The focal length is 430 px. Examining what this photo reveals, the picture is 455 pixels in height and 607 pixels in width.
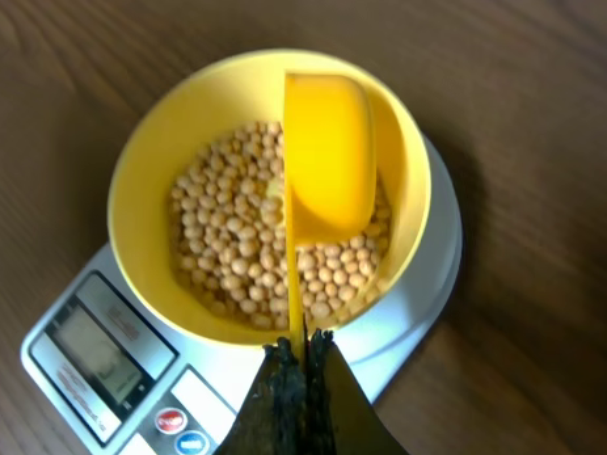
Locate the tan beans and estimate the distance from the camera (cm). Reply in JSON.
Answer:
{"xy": [230, 244], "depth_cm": 17.9}

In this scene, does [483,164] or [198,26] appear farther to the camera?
[198,26]

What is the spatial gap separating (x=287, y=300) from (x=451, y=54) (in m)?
0.194

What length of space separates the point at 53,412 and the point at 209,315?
0.125 m

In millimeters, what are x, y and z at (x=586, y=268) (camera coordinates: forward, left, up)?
(212, -139, -20)

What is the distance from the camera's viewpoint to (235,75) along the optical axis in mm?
178

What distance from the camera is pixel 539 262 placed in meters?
0.215

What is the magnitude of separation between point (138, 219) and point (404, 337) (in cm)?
12.2

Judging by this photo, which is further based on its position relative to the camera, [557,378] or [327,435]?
[557,378]

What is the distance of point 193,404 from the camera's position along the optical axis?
7.46 inches

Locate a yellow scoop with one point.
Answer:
(327, 151)

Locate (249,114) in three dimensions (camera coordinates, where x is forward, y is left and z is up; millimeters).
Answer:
(193, 25, 51)

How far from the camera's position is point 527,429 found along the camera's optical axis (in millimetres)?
190

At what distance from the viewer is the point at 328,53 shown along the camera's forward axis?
278mm

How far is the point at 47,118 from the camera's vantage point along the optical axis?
0.935 feet

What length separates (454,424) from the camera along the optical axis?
0.635 ft

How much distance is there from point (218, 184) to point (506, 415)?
166mm

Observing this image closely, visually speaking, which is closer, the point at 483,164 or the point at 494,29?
the point at 483,164

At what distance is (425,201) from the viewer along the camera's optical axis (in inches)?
5.95
